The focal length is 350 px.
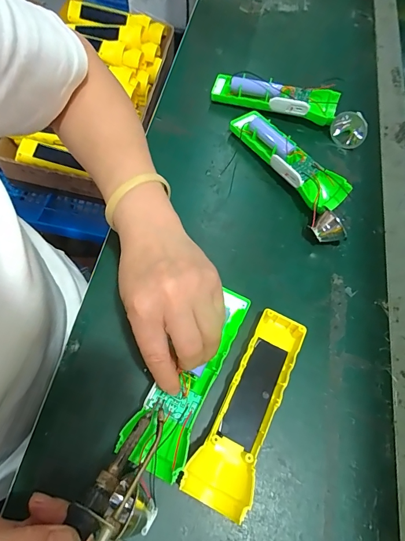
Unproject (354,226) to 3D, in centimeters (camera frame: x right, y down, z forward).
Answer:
(17.4, -5.1, 39.7)

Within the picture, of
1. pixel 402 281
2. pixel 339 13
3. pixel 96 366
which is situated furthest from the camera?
pixel 339 13

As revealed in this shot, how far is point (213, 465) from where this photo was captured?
281 mm

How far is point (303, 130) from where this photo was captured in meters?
0.46

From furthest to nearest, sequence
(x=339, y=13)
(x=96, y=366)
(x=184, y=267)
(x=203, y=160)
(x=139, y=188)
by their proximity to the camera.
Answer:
(x=339, y=13)
(x=203, y=160)
(x=96, y=366)
(x=139, y=188)
(x=184, y=267)

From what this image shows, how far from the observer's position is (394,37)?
22.57 inches

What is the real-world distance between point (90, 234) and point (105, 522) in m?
0.45

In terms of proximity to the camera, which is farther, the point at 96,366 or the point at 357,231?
the point at 357,231

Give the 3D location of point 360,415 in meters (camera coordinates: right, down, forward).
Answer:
(0.139, 0.127, 0.306)

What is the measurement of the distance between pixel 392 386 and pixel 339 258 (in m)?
0.14

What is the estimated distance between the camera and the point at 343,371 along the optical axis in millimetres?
323

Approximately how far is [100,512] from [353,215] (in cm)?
36.9

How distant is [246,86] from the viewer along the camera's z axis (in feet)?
1.47

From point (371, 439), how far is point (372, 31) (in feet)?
2.00

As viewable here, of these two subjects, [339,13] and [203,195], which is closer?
[203,195]

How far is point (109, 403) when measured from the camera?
0.30 meters

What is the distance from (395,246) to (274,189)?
0.489 ft

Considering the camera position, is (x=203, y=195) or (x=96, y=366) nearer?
(x=96, y=366)

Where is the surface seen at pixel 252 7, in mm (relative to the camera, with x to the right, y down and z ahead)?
(83, -436, 576)

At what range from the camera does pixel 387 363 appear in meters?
0.33

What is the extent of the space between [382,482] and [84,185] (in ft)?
1.78

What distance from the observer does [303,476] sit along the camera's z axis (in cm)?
28.1

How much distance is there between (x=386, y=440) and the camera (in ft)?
0.98
